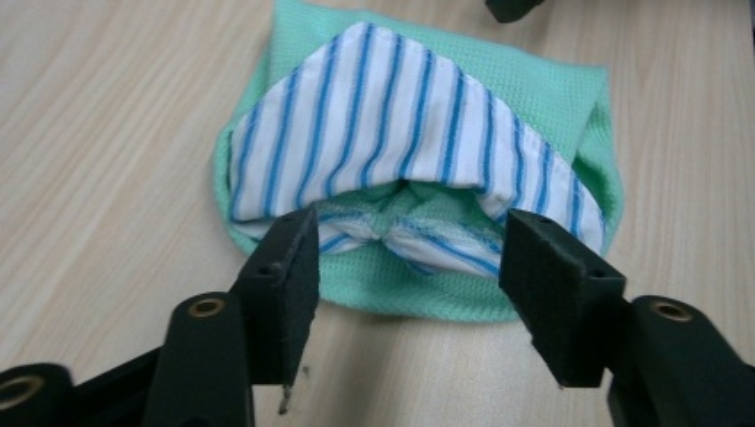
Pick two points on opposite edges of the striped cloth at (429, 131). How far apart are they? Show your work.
Physical span ≈ 7.8 cm
Edge pixels: (403, 256), (445, 59)
Apparent span = sqrt((445 - 403)^2 + (256 - 59)^2) = 201 px
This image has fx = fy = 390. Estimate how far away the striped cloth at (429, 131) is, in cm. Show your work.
Depth = focal length * physical span / apparent span = 390 * 7.8 / 201 = 15.1 cm
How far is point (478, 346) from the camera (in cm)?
15.5
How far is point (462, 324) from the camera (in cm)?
15.7
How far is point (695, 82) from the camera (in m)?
0.216
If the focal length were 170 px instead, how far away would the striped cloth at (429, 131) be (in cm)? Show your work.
Depth = focal length * physical span / apparent span = 170 * 7.8 / 201 = 6.6 cm
